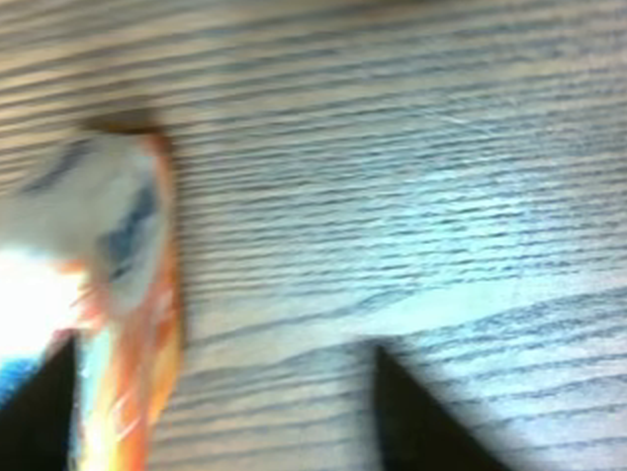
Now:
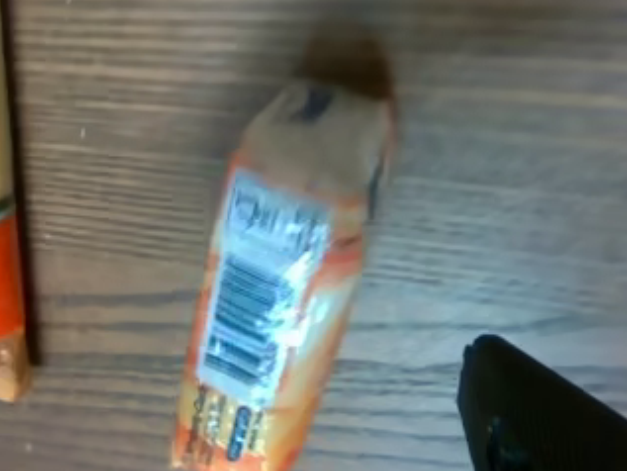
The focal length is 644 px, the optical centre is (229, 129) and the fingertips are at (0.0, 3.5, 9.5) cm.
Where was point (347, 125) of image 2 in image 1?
[91, 178]
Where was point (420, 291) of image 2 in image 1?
[249, 297]
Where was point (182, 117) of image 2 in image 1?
out of view
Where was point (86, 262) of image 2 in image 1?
out of view
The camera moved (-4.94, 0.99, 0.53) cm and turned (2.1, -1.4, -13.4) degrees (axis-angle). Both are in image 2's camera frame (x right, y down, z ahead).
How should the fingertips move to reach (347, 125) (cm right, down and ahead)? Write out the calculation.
Match in image 1: (91, 178)
Lens distortion: small
Corrected for the turn = (91, 178) rotated by (-2.1, 1.4, 13.4) degrees = (97, 170)
Parallax in x = 97 − 347 = -250 px
Pixels from centre = 97 − 229 = -132 px
Depth = (focal length × move right − pixels from centre × move ahead) / parallax = (644 × (-4.94) − (-132) × 0.53) / (-250) = (-3181.36 − (-69.96)) / (-250) = -3111.4 / (-250) = 12.4 cm
Right of the camera = (x − centre x) × depth / focal length = (347 − 229) × 12.4 / 644 = 2.3 cm
Down from the camera = (y − centre y) × depth / focal length = (125 − 129) × 12.4 / 644 = -0.1 cm
Offset = (right, down, depth) − fingertips = (2.3, -0.1, 12.4) − (0.0, 3.5, 9.5) = (2.3, -3.6, 2.9) cm
Between the fingers? no
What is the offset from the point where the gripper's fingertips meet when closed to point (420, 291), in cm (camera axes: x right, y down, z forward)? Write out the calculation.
Match in image 1: (249, 297)
Lens distortion: small
Corrected for the turn = (249, 297) rotated by (-2.1, 1.4, 13.4) degrees = (222, 324)
Parallax in x = 222 − 420 = -198 px
Pixels from centre = 222 − 229 = -7 px
Depth = (focal length × move right − pixels from centre × move ahead) / parallax = (644 × (-4.94) − (-7) × 0.53) / (-198) = (-3181.36 − (-3.71)) / (-198) = -3177.65 / (-198) = 16.0 cm
Right of the camera = (x − centre x) × depth / focal length = (420 − 229) × 16.0 / 644 = 4.7 cm
Down from the camera = (y − centre y) × depth / focal length = (291 − 129) × 16.0 / 644 = 4.0 cm
Offset = (right, down, depth) − fingertips = (4.7, 4.0, 16.0) − (0.0, 3.5, 9.5) = (4.7, 0.5, 6.5) cm
Between the fingers? no
